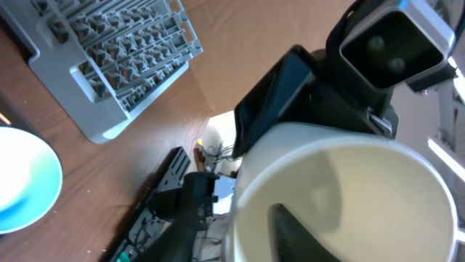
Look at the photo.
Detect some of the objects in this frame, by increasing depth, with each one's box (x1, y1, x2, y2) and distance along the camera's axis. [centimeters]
- light blue bowl: [0, 127, 62, 234], 31.3 cm
- gray dish rack: [0, 0, 203, 143], 49.6 cm

